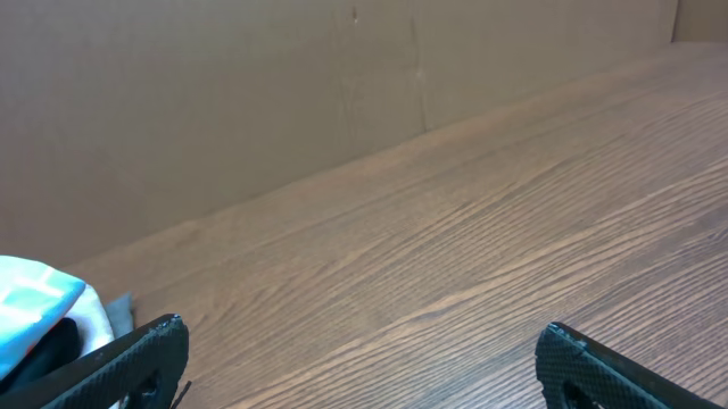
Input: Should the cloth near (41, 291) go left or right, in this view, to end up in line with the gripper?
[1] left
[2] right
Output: [2] right
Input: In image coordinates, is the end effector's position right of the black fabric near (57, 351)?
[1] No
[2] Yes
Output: [2] Yes
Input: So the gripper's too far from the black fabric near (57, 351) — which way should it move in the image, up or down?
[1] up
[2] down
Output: [2] down
